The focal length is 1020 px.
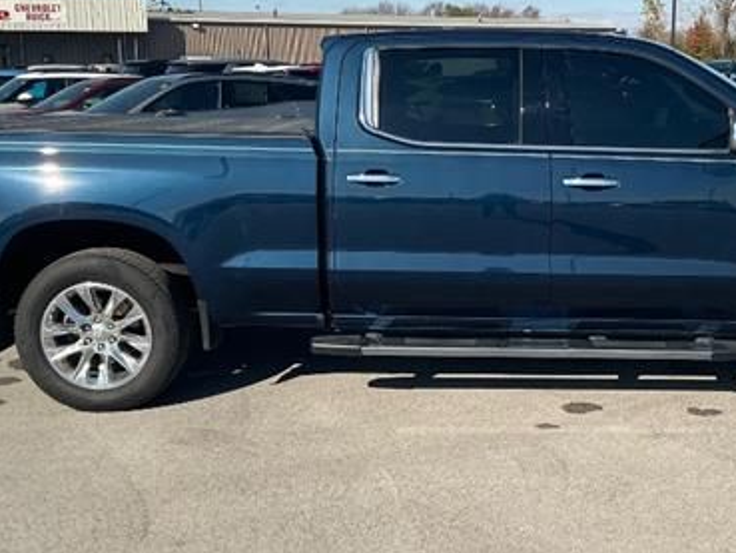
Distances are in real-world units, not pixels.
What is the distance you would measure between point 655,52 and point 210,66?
17.0 meters

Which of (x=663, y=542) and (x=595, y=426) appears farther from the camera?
(x=595, y=426)

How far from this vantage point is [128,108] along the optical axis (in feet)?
41.0

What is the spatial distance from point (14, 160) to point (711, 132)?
351 centimetres

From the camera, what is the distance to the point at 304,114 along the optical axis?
6.75 meters

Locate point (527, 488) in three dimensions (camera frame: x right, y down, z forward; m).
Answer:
(0.68, 0.90, 4.29)

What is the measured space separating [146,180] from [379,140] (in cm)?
118

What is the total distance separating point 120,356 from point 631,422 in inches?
104

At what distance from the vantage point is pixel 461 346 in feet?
17.0

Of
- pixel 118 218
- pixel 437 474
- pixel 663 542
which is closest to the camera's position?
pixel 663 542

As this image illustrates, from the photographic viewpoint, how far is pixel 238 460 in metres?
4.76

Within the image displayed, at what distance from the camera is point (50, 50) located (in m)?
53.7

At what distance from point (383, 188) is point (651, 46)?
1.54 meters

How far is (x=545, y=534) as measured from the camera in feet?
12.7

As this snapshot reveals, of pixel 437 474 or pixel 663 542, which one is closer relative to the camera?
pixel 663 542

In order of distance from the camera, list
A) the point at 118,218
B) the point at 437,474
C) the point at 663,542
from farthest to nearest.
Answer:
1. the point at 118,218
2. the point at 437,474
3. the point at 663,542

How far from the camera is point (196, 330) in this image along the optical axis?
5.61 m

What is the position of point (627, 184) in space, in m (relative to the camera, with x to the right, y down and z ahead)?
(1.28, -0.45, 4.94)

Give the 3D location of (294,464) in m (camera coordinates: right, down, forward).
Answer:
(-0.33, 0.85, 4.67)

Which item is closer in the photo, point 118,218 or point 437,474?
point 437,474

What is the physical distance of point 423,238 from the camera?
510cm

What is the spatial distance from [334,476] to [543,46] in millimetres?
2406

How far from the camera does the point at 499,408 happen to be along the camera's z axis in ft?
17.3
